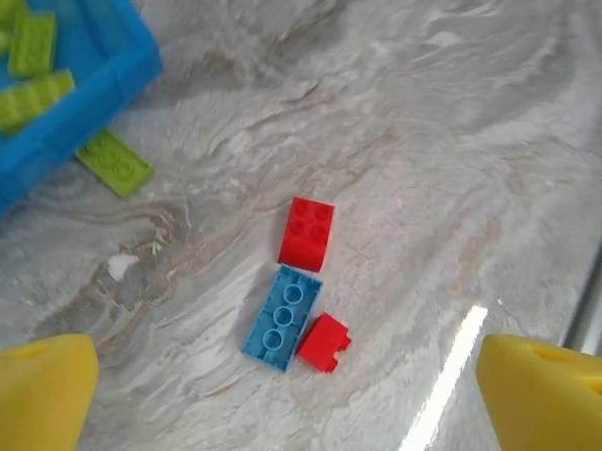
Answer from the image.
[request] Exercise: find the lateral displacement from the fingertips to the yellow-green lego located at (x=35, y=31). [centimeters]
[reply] Left 21.8cm
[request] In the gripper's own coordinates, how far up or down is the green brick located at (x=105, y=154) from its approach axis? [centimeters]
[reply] Down 2.6cm
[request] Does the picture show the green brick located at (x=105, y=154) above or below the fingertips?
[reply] Above
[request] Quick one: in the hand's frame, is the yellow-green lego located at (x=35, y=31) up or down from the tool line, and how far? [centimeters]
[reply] Up 6.0cm
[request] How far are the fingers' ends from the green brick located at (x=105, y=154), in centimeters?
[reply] Approx. 26.8cm
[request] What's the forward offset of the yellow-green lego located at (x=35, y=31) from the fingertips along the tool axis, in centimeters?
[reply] Approx. 30.5cm
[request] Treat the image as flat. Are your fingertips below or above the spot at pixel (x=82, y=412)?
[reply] Above
